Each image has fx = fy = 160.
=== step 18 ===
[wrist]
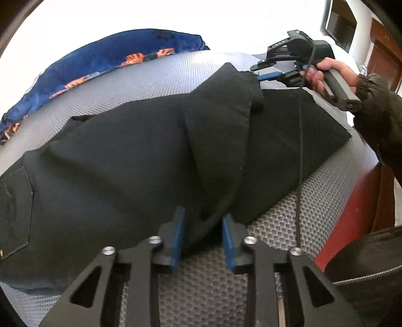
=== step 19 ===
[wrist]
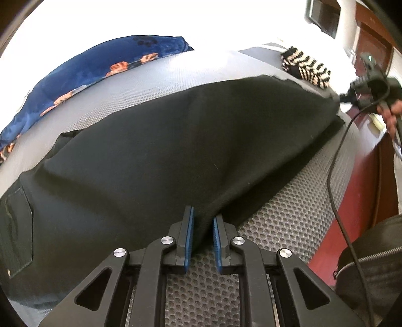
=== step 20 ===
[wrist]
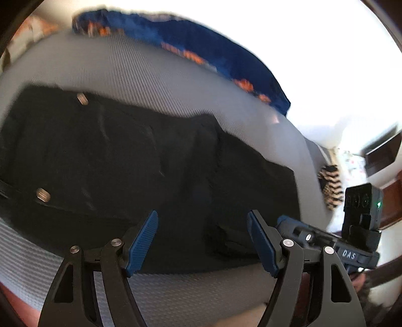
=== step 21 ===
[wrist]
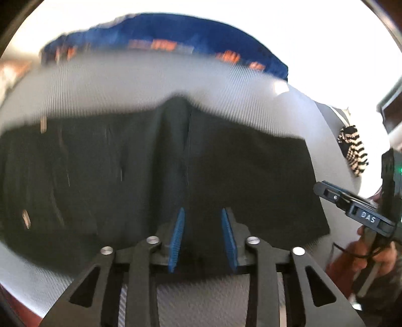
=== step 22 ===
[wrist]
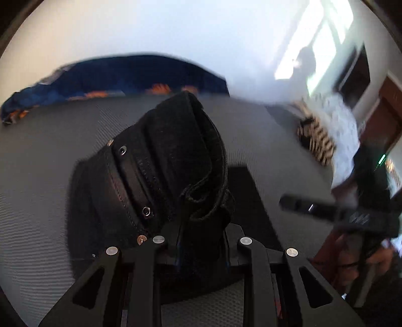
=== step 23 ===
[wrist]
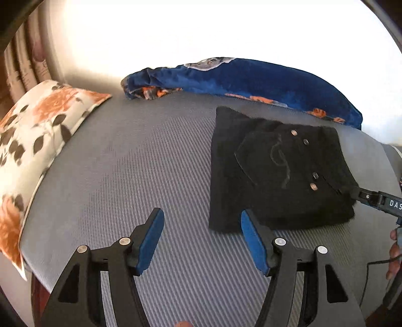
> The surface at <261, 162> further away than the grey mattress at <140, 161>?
No.
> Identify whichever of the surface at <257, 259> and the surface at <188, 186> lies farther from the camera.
The surface at <188, 186>.
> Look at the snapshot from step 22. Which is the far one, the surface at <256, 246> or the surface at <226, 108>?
The surface at <226, 108>.
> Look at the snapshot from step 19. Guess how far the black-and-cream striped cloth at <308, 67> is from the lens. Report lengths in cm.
48.0 centimetres.
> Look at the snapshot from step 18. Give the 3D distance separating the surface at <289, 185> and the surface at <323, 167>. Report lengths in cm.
9.1 centimetres.
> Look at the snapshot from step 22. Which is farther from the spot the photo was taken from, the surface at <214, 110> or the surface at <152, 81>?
The surface at <214, 110>.
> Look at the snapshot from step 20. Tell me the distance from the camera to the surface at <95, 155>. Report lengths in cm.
13.9 centimetres.
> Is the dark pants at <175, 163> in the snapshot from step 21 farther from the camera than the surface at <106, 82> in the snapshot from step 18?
No.
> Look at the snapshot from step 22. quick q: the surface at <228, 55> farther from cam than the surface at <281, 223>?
Yes.
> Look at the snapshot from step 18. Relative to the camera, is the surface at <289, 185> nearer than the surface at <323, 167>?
Yes.
